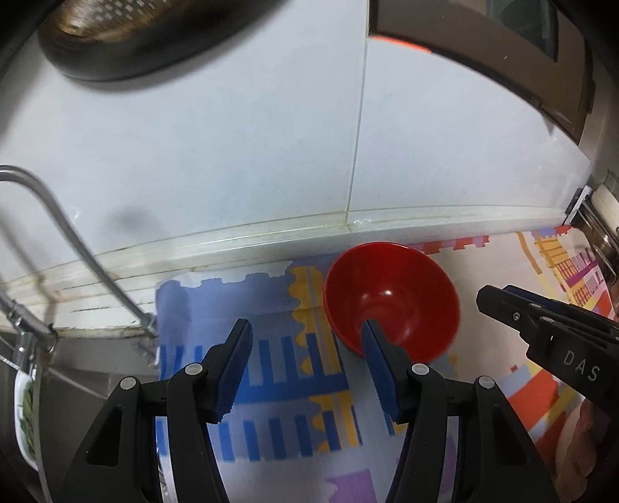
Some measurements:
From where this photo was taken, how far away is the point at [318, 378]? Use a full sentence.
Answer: Along the camera's viewing axis, the point at [318, 378] is 19.0 centimetres out.
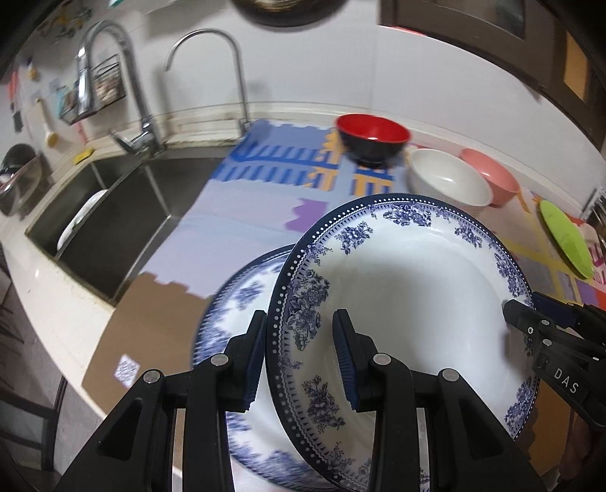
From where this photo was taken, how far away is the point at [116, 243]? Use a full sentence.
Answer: Along the camera's viewing axis, the point at [116, 243] is 40.6 centimetres out.
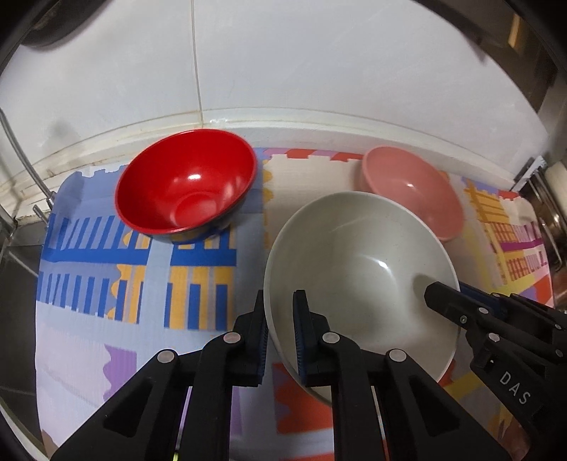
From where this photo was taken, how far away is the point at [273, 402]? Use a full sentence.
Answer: Along the camera's viewing axis, the point at [273, 402] is 12.4 centimetres out.
